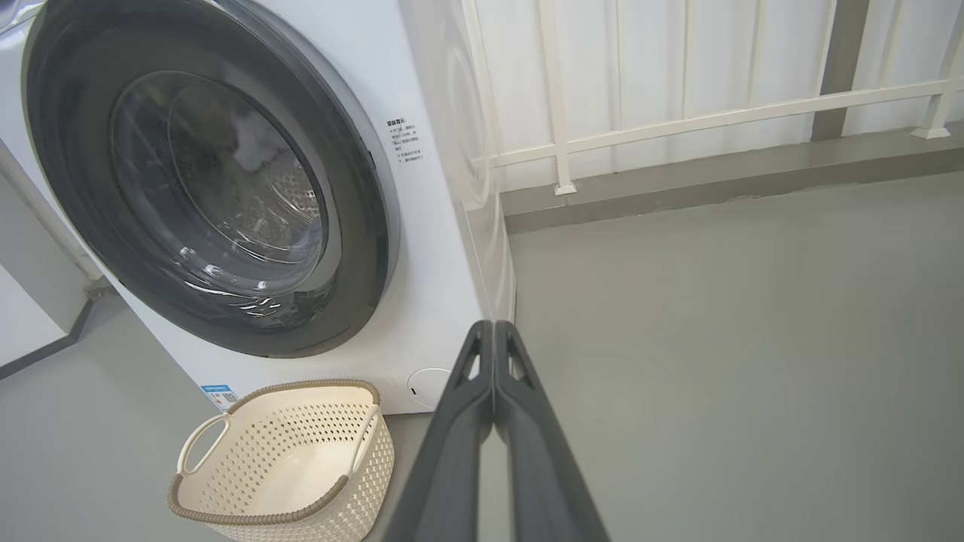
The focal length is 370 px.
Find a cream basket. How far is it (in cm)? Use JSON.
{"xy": [286, 482], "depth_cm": 59.8}
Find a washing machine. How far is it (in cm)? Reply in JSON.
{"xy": [242, 136], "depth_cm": 45.4}
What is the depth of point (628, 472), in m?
0.468
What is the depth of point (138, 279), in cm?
50.1
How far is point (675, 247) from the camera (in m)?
0.918
